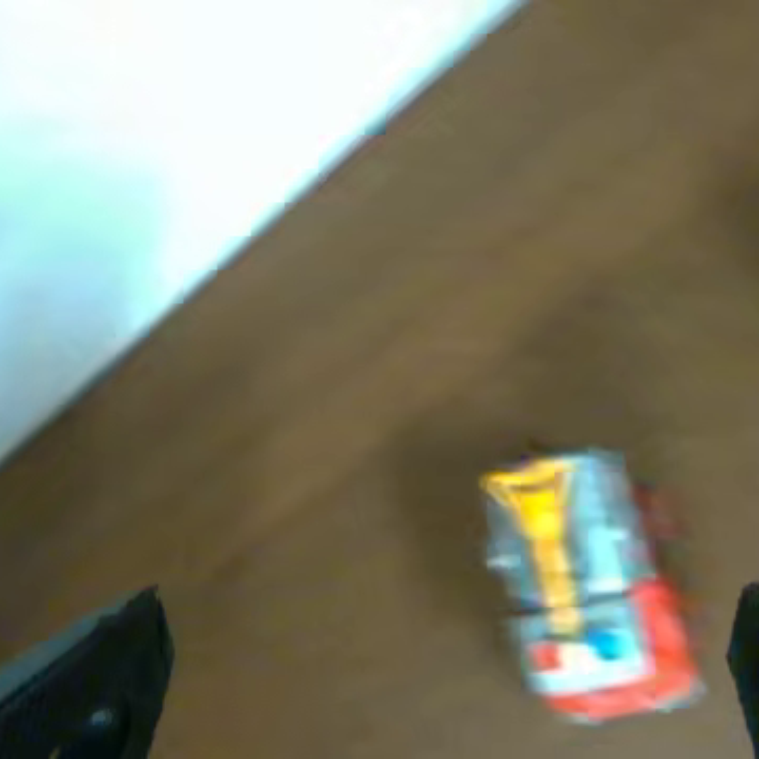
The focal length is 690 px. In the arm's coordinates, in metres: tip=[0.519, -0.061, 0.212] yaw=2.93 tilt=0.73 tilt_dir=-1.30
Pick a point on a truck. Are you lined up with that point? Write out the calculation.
Truck: pixel (591, 580)
Going straight down, the gripper lands at: (625, 551)
Error right in the picture ≈ -0.010 m
Error up in the picture ≈ -0.009 m
Picture right, in the arm's axes = (cos(yaw), sin(yaw)) = (cos(2.93), sin(2.93)) = (-0.978, 0.210)
Picture up, in the arm's axes = (-sin(yaw), cos(yaw)) = (-0.210, -0.978)
Move = error right × picture right + error up × picture up = -0.010 × (-0.978, 0.210) + (-0.009) × (-0.210, -0.978) = (0.012, 0.007) m
New position = tip + move = (0.519, -0.061) + (0.012, 0.007) = (0.531, -0.054) m
Length of the move = √(0.012² + 0.007²) = 0.014 m
Lined up (within 0.02 m)? 0.014 < 0.02, so yes
